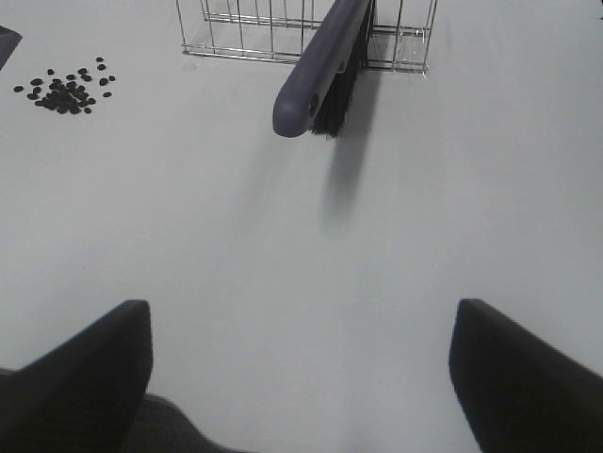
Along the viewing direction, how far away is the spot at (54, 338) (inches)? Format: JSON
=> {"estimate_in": 14.3}
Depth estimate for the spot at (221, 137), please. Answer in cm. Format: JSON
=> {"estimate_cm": 49.8}
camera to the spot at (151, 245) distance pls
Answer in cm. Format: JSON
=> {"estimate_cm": 41.3}
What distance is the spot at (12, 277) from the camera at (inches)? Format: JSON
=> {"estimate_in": 15.6}
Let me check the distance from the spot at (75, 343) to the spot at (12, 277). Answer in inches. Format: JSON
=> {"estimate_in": 14.2}
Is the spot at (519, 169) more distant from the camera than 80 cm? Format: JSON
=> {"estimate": false}
